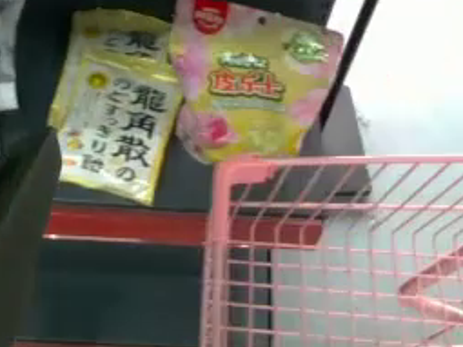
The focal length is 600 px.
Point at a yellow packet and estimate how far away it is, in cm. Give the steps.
Pixel: (122, 115)
Opposite edges: (67, 109), (167, 137)
Span in pixels = √((167 − 67)² + (137 − 109)²) = 104 px
Real span ≈ 12.2 cm
Distance from the camera = focal length × real span ÷ span in pixels = 600 × 12.2 ÷ 104 = 70.4 cm
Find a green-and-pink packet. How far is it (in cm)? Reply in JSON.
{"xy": [251, 79], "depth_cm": 62.5}
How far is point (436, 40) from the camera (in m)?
1.777
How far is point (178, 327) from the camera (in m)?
1.020
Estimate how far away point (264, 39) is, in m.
0.604
